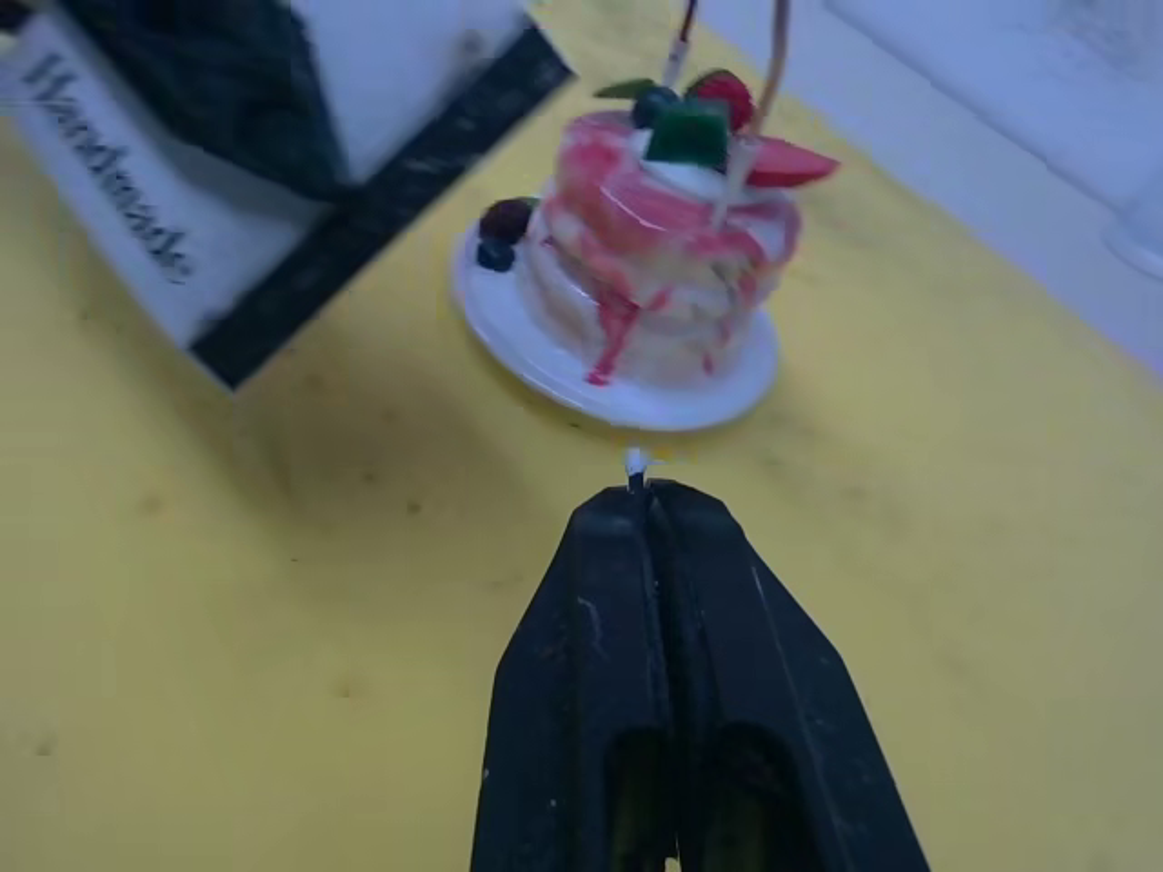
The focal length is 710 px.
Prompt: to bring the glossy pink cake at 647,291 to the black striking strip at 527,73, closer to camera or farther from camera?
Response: closer

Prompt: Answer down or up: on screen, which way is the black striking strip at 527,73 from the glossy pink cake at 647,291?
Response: up

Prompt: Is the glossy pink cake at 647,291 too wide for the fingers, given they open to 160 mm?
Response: No.

